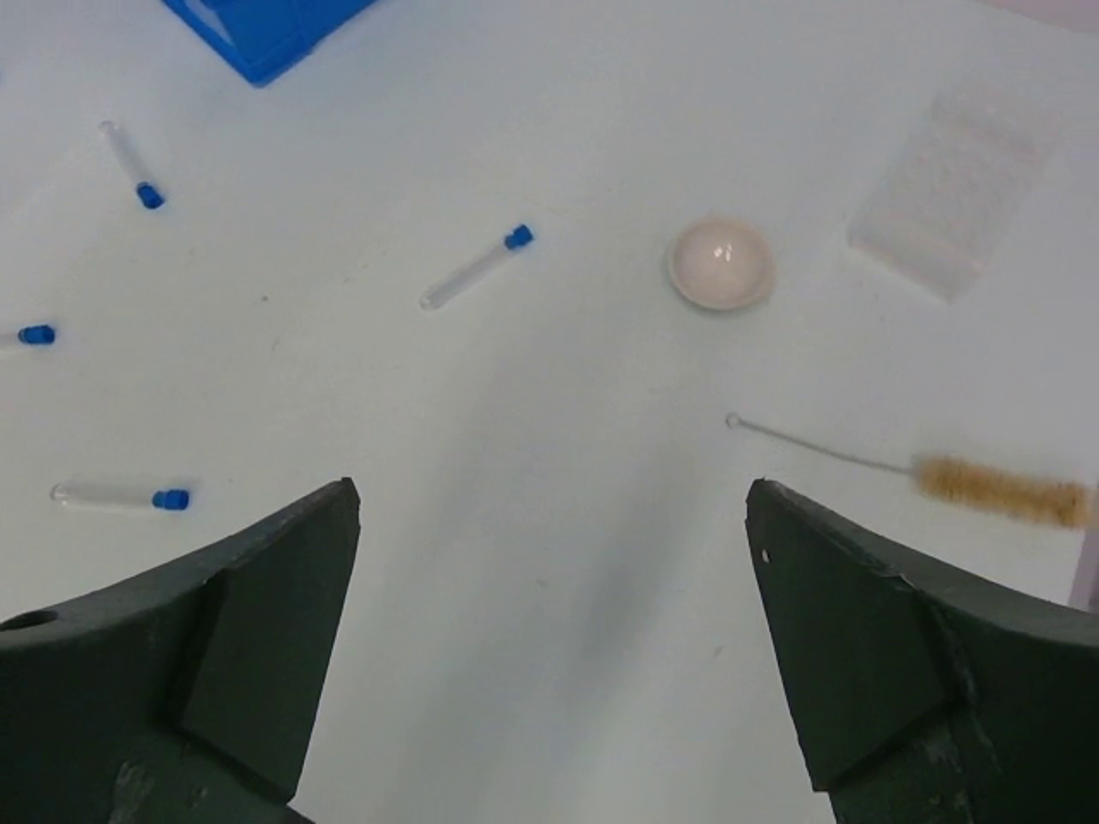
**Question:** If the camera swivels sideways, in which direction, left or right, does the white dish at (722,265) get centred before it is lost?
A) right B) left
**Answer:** A) right

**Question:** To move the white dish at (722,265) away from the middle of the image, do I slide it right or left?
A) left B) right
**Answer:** B) right

